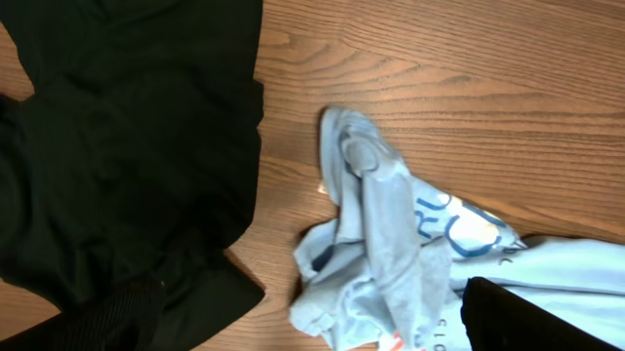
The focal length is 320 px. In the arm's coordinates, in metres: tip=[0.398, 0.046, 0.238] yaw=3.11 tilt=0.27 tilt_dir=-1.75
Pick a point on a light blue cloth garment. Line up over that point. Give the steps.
Light blue cloth garment: pixel (389, 259)
Going straight down, the gripper lands at: (303, 164)
Error right in the image ≈ 0.083 m
Error up in the image ≈ -0.086 m
Image right, in the arm's axes = (cos(yaw), sin(yaw)) = (cos(3.11), sin(3.11)) = (-1.000, 0.032)
Image up, in the arm's axes = (-sin(yaw), cos(yaw)) = (-0.032, -1.000)
Move = error right × image right + error up × image up = 0.083 × (-1.000, 0.032) + (-0.086) × (-0.032, -1.000) = (-0.080, 0.089) m
New position = tip + move = (0.398, 0.046) + (-0.080, 0.089) = (0.318, 0.135) m
Distance to move = √((-0.080)² + 0.089²) = 0.120 m
Lined up to begin with (within 0.02 m)? 0.120 ≥ 0.02, so no
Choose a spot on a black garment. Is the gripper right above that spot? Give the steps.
Black garment: pixel (131, 140)
Going straight down, the gripper lands at: (303, 164)
Error right in the image ≈ -0.168 m
Error up in the image ≈ 0.026 m
Image right, in the arm's axes = (cos(yaw), sin(yaw)) = (cos(3.11), sin(3.11)) = (-1.000, 0.032)
Image up, in the arm's axes = (-sin(yaw), cos(yaw)) = (-0.032, -1.000)
Move = error right × image right + error up × image up = -0.168 × (-1.000, 0.032) + 0.026 × (-0.032, -1.000) = (0.167, -0.031) m
New position = tip + move = (0.398, 0.046) + (0.167, -0.031) = (0.565, 0.015) m
Distance to move = √(0.167² + (-0.031)²) = 0.170 m
Lined up (within 0.02 m)? 0.170 ≥ 0.02, so no
